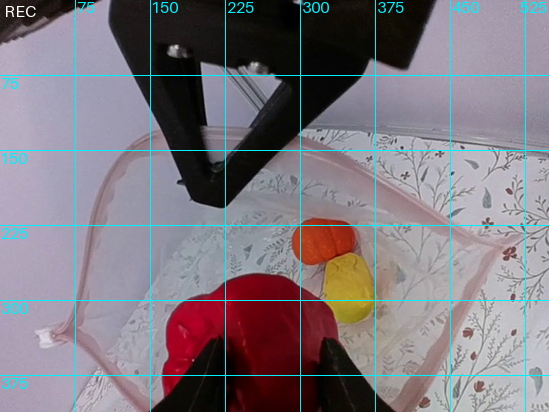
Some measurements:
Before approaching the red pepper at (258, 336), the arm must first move 0.004 meters to the left and 0.015 meters up.
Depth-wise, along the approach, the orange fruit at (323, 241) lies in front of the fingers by 0.218 meters.
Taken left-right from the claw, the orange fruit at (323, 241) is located 0.058 meters to the right.
